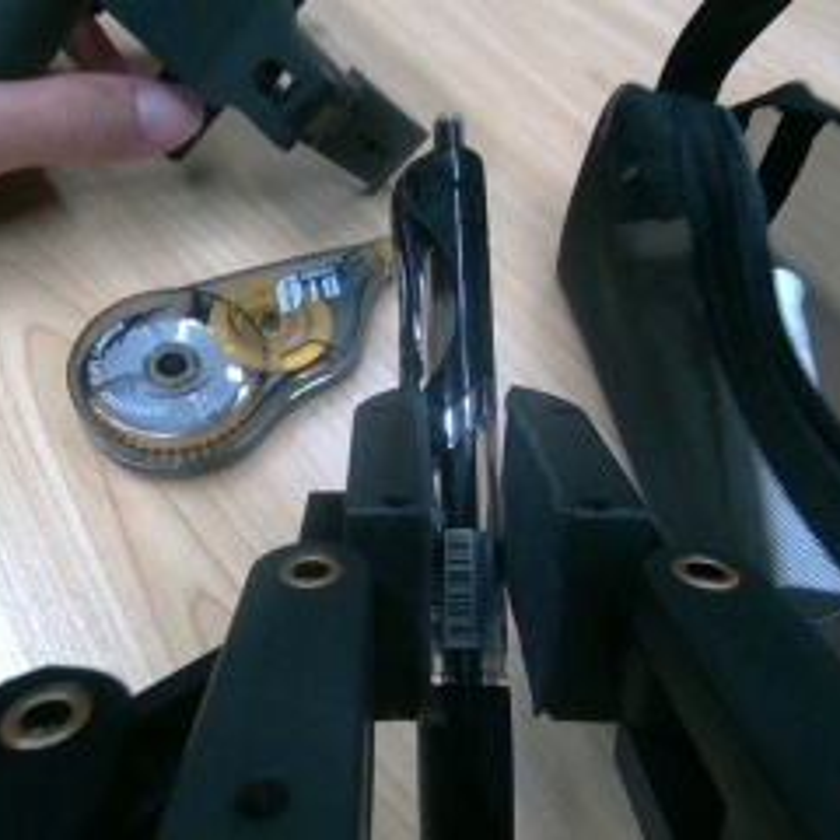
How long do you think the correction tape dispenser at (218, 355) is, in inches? 2.8
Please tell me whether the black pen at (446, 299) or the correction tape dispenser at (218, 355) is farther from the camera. correction tape dispenser
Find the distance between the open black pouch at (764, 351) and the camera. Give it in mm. 115
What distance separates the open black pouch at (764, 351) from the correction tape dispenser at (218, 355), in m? 0.121
